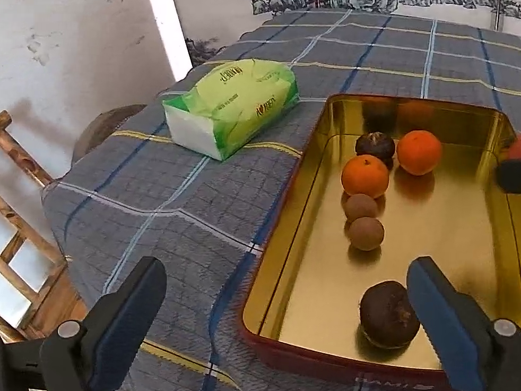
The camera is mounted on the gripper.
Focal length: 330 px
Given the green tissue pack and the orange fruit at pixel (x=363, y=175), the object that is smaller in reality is the orange fruit.
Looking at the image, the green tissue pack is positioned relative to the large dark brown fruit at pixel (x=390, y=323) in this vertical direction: up.
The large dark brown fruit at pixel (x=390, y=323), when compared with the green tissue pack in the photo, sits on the right.
